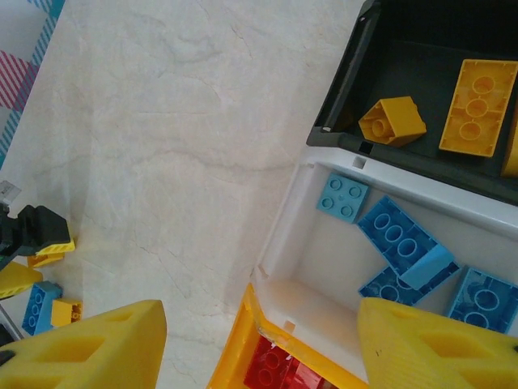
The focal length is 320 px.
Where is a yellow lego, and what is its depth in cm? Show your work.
Position in the image: (486, 81)
Edges: (465, 153), (491, 61)
Span in the image = sqrt((491 - 465)^2 + (153 - 61)^2) = 96 px
True span: about 6.3 cm
Depth = focal length * true span / span in the image = 320 * 6.3 / 96 = 21.0 cm
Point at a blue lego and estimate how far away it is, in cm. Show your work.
Position in the image: (342, 198)
Edges: (324, 189), (361, 205)
Span in the image = sqrt((361 - 324)^2 + (205 - 189)^2) = 40 px
True span: about 3.1 cm
Depth = focal length * true span / span in the image = 320 * 3.1 / 40 = 24.8 cm
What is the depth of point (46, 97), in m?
0.48
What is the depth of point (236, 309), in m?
0.31
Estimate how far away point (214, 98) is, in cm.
34.2
